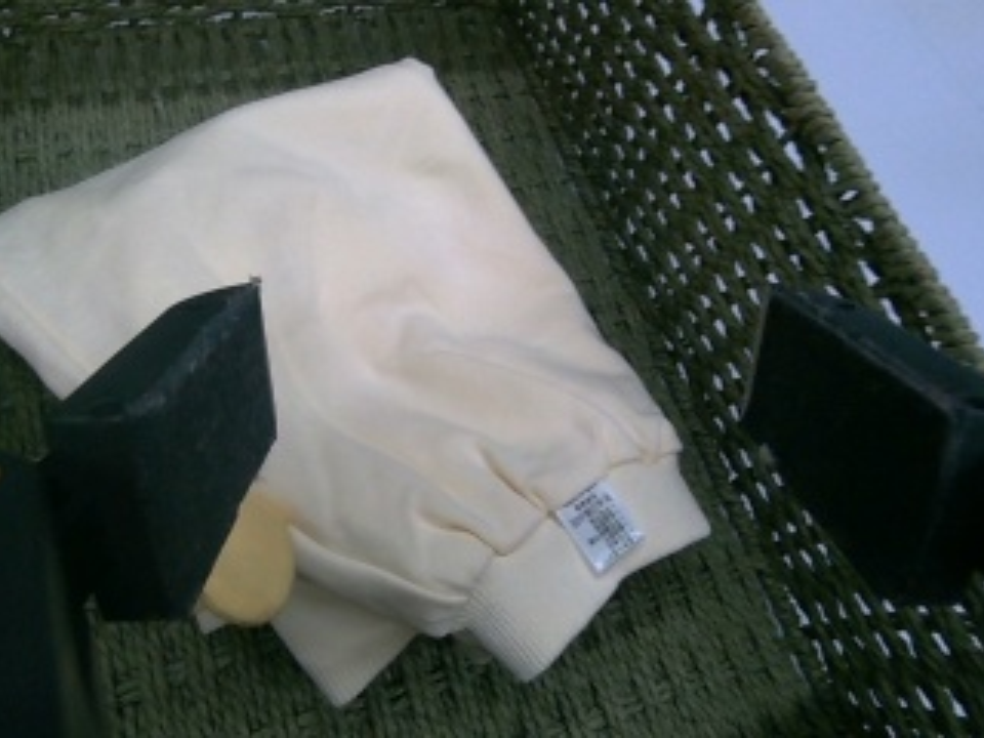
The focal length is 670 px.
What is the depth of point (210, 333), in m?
0.088
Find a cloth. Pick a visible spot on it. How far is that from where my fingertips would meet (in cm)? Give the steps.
Where the fingertips would meet: at (506, 340), depth: about 10.8 cm
Cloth: at (468, 472), depth: about 17.9 cm
Forward = object depth - fingertip depth = 17.9 - 10.8 = 7.1 cm
Right of the fingertips: about -0.7 cm
Down from the fingertips: about 3.2 cm
Straight-line distance = sqrt(forward^2 + right^2 + down^2) = sqrt(7.1^2 + (-0.7)^2 + 3.2^2) = 7.8 cm
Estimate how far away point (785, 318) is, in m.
0.097
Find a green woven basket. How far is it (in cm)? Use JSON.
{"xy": [659, 133], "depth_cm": 23.9}
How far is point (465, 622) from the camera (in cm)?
16.7
